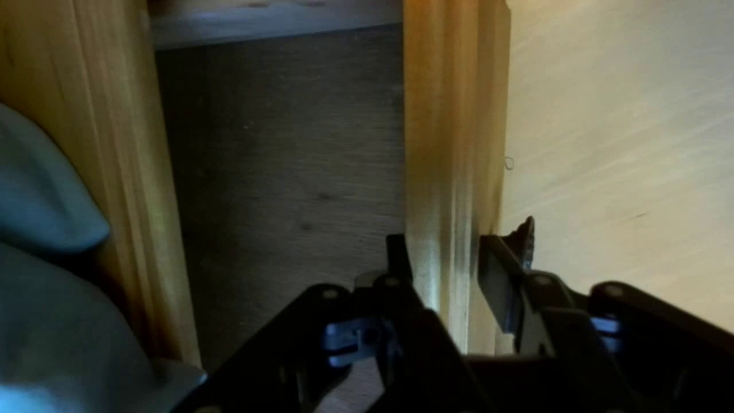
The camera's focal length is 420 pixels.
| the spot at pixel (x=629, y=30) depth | 37cm. |
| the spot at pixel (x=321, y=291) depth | 12cm. |
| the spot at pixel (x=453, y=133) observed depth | 15cm. |
